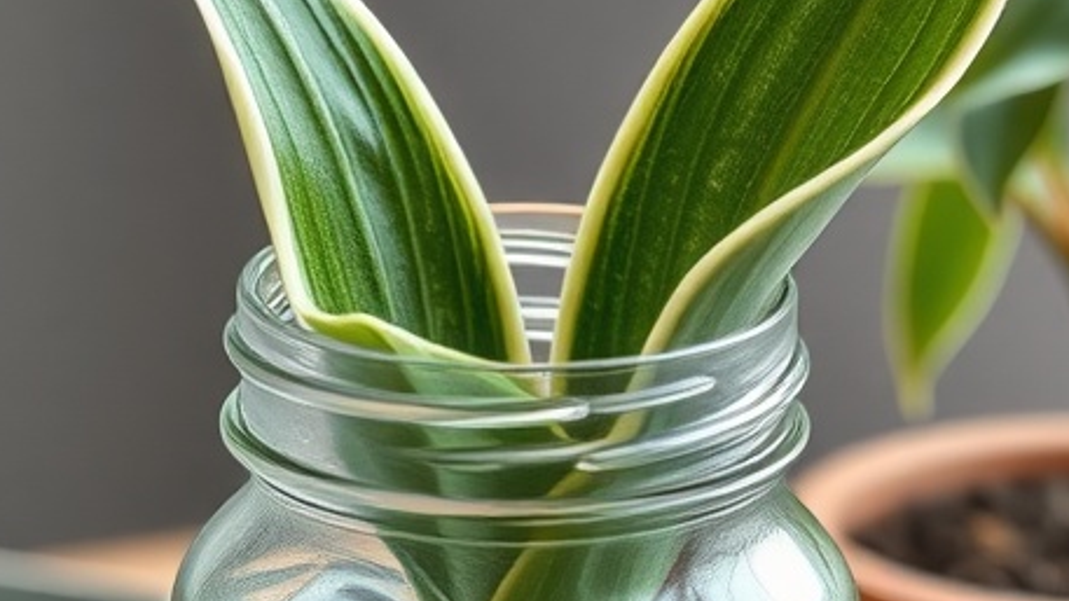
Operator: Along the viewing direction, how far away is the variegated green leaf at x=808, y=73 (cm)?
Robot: Approximately 55.7 centimetres.
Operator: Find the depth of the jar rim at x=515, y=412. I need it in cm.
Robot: Approximately 54.3 centimetres.
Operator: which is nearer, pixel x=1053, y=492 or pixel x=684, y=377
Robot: Pixel x=684, y=377.
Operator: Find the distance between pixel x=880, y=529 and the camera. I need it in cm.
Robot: Approximately 78.7 centimetres.
